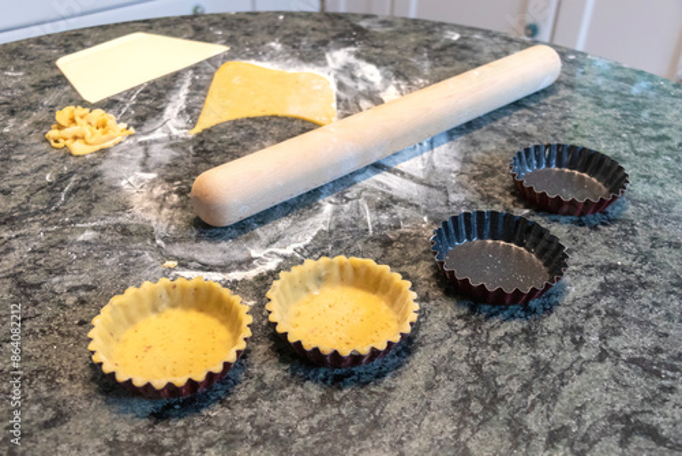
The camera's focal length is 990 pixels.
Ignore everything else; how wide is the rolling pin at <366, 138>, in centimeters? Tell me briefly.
3.9cm
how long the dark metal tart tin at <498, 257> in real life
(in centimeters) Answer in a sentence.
My estimate is 9.8cm.
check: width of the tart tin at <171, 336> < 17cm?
yes
